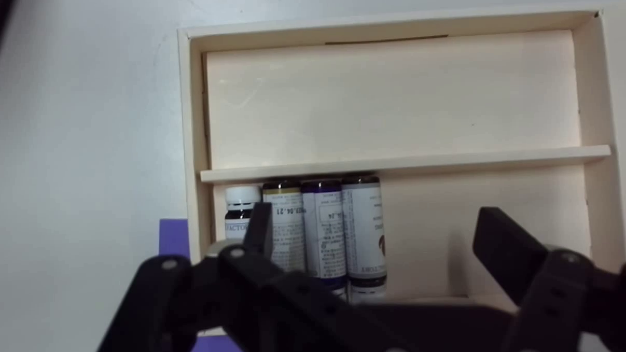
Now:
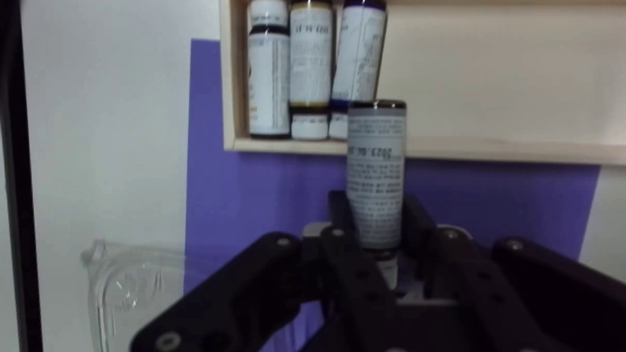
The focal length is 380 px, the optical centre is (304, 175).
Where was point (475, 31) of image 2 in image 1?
[422, 199]
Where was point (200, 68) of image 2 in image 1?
[168, 249]
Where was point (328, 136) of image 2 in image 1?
hidden
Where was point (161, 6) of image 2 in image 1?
[128, 194]
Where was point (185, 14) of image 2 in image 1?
[152, 200]
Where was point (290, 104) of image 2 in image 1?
hidden
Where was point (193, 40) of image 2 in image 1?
[161, 220]
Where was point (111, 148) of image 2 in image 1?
[74, 337]
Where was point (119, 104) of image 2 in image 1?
[85, 290]
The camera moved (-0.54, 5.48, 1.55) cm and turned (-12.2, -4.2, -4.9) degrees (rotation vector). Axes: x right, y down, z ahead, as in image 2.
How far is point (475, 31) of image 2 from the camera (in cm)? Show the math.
Match in image 1: (422, 199)
Lens distortion: small
Corrected for the turn = (422, 199) rotated by (12.2, 4.2, 4.9) degrees = (455, 129)
Disparity in y = 129 − 31 = 98 px
Pixels from centre = 129 − 175 = -46 px
Depth = (focal length × move down − pixels from centre × move ahead) ÷ disparity = (380 × 5.48 − (-46) × 1.55) ÷ 98 = (2082.4 − (-71.3)) ÷ 98 = 2153.7 ÷ 98 = 22.0 cm
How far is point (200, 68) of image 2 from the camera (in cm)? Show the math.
Match in image 1: (168, 249)
Lens distortion: small
Corrected for the turn = (168, 249) rotated by (12.2, 4.2, 4.9) degrees = (198, 156)
Disparity in y = 156 − 68 = 88 px
Pixels from centre = 156 − 175 = -19 px
Depth = (focal length × move down − pixels from centre × move ahead) ÷ disparity = (380 × 5.48 − (-19) × 1.55) ÷ 88 = (2082.4 − (-29.45)) ÷ 88 = 2111.85 ÷ 88 = 24.0 cm
